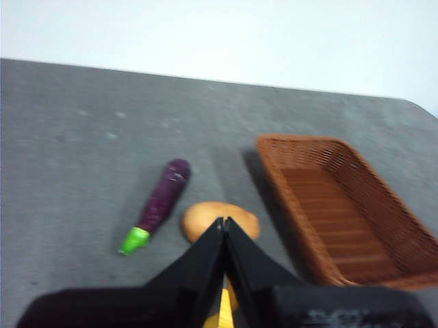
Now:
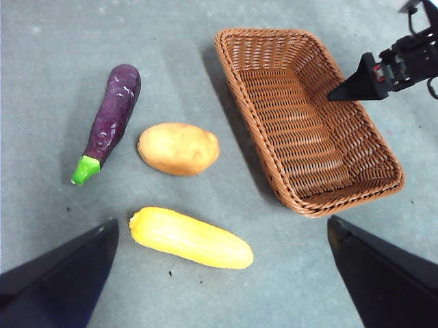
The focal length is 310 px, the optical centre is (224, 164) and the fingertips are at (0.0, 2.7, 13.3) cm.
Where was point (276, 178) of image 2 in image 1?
[318, 257]
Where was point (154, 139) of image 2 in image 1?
[200, 211]
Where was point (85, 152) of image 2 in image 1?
[136, 224]
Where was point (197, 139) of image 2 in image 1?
[238, 216]
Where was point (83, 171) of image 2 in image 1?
[132, 241]
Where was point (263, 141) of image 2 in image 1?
[304, 222]
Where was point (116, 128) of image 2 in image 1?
[166, 206]
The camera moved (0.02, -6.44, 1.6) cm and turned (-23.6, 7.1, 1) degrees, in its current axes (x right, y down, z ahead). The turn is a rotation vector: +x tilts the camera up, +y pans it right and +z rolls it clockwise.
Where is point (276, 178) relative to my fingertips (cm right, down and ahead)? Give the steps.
In image 1: (318, 257)
Lens distortion: small
Without the rotation = (318, 257) rotated by (23.6, -7.1, -1) degrees = (275, 124)
Parallax in y = 124 - 178 = -54 px
Pixels from centre = 124 - 164 = -40 px
Depth = (focal length * move down - pixels from centre * move ahead) / parallax = (310 * (-6.44) - (-40) * 1.6) / (-54) = (-1996.4 - (-64)) / (-54) = -1932.4 / (-54) = 35.8 cm
Right of the camera = (x - centre x) * depth / focal length = (276 - 224) * 35.8 / 310 = 6.0 cm
Down from the camera = (y - centre y) * depth / focal length = (178 - 164) * 35.8 / 310 = 1.6 cm
From the fingertips = (right, down, depth) - fingertips = (6.0, 1.6, 35.8) - (0.0, 2.7, 13.3) = (6.0, -1.1, 22.5) cm
Would closing now pinch that exact spot? no
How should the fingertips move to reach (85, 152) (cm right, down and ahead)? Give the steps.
In image 1: (136, 224)
Lens distortion: small
Without the rotation = (136, 224) rotated by (23.6, -7.1, -1) degrees = (92, 96)
Parallax in y = 96 - 152 = -56 px
Pixels from centre = 96 - 164 = -68 px
Depth = (focal length * move down - pixels from centre * move ahead) / parallax = (310 * (-6.44) - (-68) * 1.6) / (-56) = (-1996.4 - (-108.8)) / (-56) = -1887.6 / (-56) = 33.7 cm
Right of the camera ≈ -15.0 cm
Down from the camera ≈ -1.3 cm
From the fingertips = (right, down, depth) - fingertips = (-15.0, -1.3, 33.7) - (0.0, 2.7, 13.3) = (-15.0, -4.0, 20.4) cm
Would closing now pinch that exact spot? no
